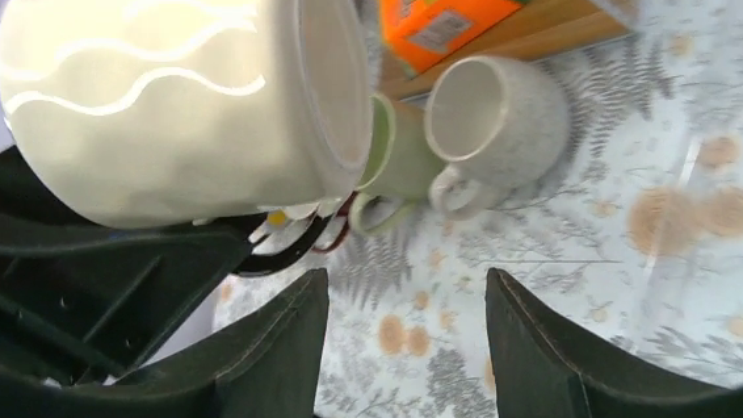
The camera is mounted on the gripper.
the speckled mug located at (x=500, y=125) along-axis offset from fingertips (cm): 18.4
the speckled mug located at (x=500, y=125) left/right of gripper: right
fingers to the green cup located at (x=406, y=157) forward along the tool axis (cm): 23.5
